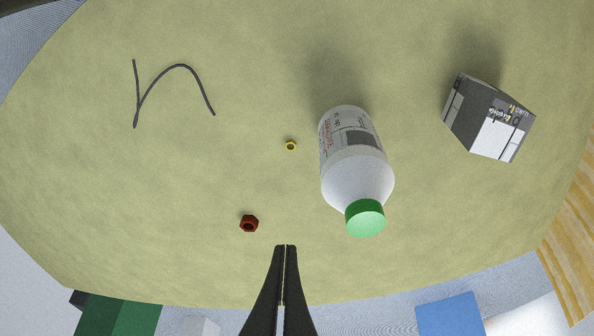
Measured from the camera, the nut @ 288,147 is 12.3 inches away.
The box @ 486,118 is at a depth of 7.7 inches.
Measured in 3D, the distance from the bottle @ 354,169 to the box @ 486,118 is 5.5 inches.
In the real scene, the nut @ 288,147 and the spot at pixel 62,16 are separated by 56.6 inches, point to point.
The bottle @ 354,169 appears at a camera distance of 7.7 inches.
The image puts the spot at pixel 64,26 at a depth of 8.2 inches.
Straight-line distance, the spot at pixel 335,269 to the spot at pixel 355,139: 13.5 inches.
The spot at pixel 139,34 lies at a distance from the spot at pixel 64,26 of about 5.3 inches.
